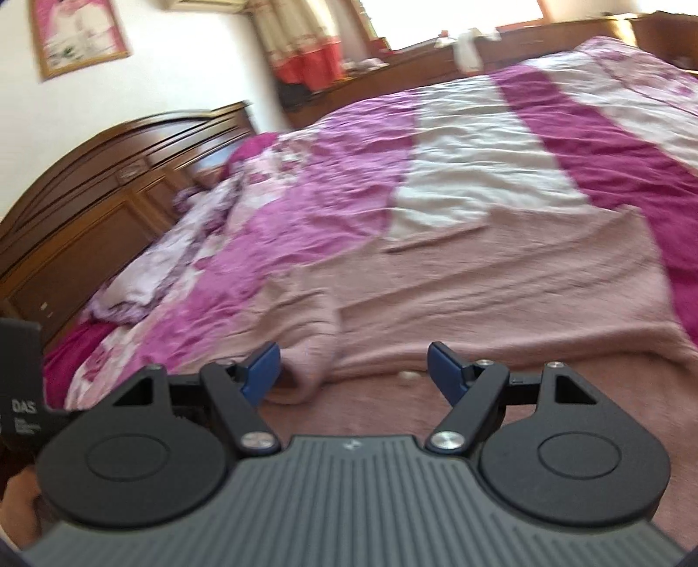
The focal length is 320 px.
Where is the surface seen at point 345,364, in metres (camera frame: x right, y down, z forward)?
(-0.008, 0.078, 0.258)

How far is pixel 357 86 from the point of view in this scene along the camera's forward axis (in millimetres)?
2177

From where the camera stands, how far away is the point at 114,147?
3.731 ft

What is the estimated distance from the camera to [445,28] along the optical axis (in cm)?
207.3

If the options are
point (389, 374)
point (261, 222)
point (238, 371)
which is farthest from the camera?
point (261, 222)

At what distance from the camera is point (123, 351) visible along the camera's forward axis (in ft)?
1.642

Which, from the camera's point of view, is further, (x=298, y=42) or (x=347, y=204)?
(x=298, y=42)

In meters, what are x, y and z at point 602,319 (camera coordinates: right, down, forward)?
(0.175, 0.036, 0.178)

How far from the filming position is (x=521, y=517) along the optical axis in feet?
0.113

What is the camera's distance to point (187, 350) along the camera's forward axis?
0.418 metres

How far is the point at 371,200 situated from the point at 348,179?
0.204 meters

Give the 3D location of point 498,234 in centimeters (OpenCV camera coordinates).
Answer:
(15.5, -3.7, 32.5)

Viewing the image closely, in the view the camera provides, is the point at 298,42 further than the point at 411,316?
Yes

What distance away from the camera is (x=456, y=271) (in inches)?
11.85

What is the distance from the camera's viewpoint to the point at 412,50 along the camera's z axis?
82.11 inches

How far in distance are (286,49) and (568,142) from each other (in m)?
2.552

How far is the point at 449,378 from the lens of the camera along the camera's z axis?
0.340 ft

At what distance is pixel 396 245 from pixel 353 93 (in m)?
2.228

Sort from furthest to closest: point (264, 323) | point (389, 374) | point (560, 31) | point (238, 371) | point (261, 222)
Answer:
point (560, 31) > point (261, 222) > point (264, 323) > point (389, 374) > point (238, 371)

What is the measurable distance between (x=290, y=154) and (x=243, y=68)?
1.503m

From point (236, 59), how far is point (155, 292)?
216.2cm

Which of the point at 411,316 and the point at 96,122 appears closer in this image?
the point at 411,316

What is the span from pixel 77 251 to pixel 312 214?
986 millimetres
